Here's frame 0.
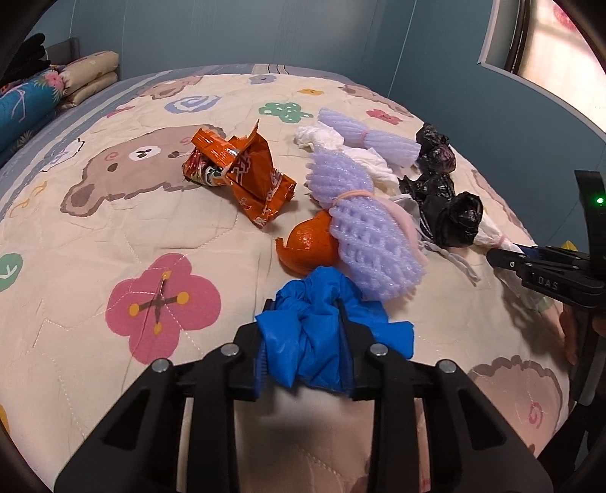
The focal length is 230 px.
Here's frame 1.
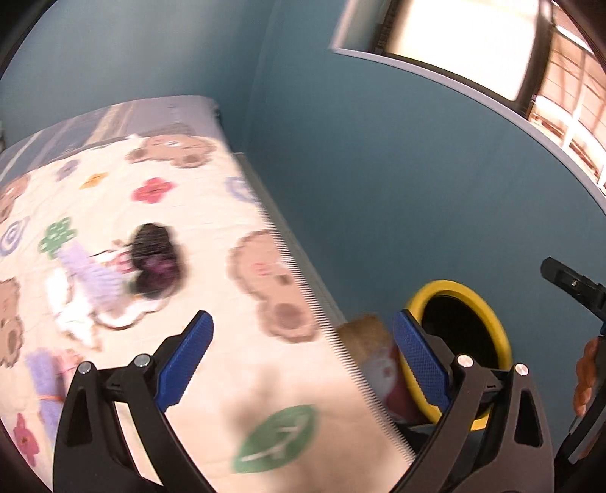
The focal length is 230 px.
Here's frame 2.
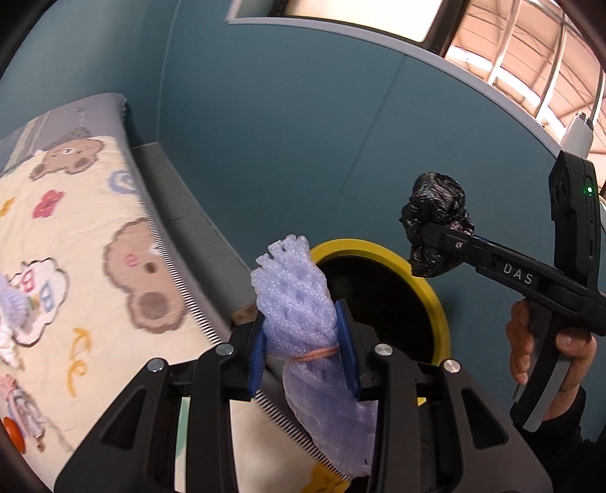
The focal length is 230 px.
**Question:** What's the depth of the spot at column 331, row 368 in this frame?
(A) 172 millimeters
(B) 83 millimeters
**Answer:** (B) 83 millimeters

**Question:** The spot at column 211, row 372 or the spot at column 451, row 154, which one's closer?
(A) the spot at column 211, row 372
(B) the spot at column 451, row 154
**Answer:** (A) the spot at column 211, row 372

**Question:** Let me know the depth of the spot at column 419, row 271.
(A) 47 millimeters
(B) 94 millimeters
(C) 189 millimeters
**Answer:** (C) 189 millimeters

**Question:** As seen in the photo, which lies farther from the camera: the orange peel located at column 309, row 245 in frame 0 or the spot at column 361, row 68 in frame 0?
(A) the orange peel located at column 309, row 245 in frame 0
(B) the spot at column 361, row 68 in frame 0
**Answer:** (B) the spot at column 361, row 68 in frame 0

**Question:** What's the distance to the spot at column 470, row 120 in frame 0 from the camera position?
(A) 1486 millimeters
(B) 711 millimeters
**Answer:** (B) 711 millimeters

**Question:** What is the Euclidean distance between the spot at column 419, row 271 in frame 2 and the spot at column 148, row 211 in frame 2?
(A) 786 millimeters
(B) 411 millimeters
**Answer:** (B) 411 millimeters

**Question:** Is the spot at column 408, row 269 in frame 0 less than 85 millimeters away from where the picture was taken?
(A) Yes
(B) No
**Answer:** (B) No

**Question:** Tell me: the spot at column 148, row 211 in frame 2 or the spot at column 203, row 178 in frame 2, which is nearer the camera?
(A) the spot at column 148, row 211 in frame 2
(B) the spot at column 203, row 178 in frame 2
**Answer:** (A) the spot at column 148, row 211 in frame 2

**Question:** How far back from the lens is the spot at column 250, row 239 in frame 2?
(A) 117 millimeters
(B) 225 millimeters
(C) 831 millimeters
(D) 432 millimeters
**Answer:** (C) 831 millimeters

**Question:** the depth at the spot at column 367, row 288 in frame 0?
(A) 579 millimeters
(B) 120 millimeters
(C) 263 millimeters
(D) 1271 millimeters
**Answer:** (B) 120 millimeters

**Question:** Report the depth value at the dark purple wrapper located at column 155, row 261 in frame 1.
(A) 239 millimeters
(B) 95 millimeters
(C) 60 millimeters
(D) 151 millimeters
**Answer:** (A) 239 millimeters

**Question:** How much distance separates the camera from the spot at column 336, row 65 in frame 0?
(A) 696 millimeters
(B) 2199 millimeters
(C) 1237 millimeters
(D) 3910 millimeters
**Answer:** (C) 1237 millimeters

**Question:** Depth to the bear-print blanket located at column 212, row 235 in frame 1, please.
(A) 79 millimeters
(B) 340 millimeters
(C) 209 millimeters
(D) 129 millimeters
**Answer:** (B) 340 millimeters

